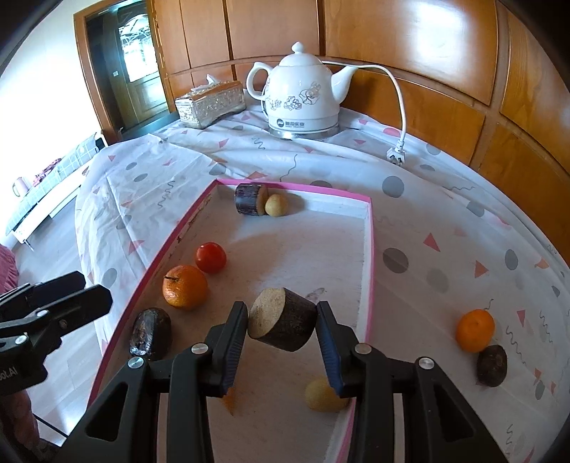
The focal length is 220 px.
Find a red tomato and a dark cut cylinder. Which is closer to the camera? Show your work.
Red tomato: pixel (210, 254), depth ≈ 18.9 cm
Dark cut cylinder: pixel (281, 320), depth ≈ 10.1 cm
Depths: 10.1 < 18.9
Answer: dark cut cylinder
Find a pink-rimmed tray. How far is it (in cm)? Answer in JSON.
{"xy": [317, 251], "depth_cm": 20.9}
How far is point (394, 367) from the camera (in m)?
0.069
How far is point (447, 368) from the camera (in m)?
0.129
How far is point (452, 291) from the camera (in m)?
0.175
